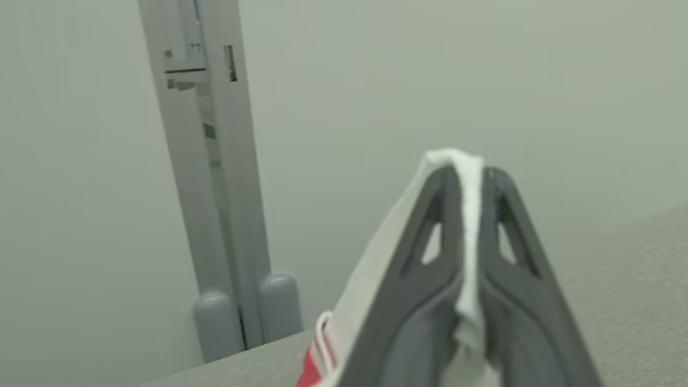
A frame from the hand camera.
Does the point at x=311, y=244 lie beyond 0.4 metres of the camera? yes
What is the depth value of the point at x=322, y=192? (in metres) 0.675 metres
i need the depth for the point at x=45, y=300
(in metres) 0.620 metres
